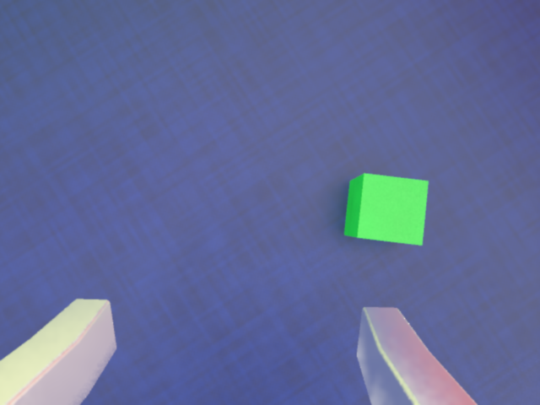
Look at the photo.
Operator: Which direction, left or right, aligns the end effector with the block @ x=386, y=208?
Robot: Right
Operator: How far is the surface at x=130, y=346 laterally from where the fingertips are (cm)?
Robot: 9cm to the left
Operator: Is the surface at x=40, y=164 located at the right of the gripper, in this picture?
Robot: No
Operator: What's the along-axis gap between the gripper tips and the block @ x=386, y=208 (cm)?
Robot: ~13cm
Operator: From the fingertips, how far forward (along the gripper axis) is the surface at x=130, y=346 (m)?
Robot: ~0.12m
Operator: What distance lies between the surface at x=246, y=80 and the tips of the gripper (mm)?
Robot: ~208mm
